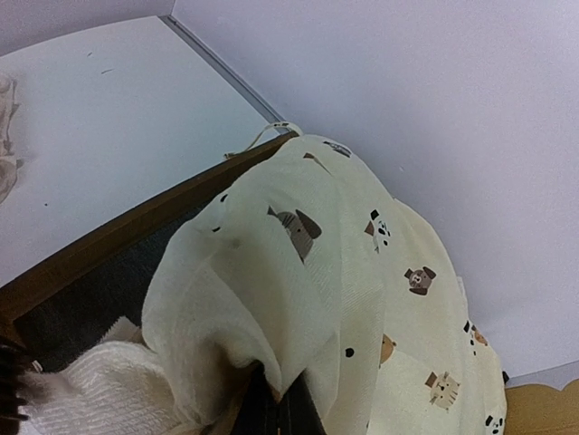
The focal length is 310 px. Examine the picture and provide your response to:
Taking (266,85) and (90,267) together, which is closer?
(90,267)

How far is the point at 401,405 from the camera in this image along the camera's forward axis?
196 millimetres

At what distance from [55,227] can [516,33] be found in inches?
23.73

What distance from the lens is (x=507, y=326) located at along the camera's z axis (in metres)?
0.469

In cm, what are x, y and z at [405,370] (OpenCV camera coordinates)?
(9.6, 12.0, 21.3)

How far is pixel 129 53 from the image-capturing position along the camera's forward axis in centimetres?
46.7

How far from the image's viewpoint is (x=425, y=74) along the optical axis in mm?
377

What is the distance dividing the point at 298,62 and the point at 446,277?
414mm

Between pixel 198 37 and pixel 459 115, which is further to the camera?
pixel 198 37

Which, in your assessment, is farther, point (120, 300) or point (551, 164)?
point (551, 164)

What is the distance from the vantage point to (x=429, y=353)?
0.762ft

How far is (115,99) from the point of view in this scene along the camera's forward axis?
0.406 m

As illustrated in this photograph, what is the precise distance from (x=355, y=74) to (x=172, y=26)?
434mm

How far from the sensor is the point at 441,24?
324 millimetres

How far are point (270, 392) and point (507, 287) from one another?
0.543 metres

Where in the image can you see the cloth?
(361, 273)

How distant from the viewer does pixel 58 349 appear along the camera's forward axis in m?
0.182

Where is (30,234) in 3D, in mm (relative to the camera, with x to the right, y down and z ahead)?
(-284, 18, 269)
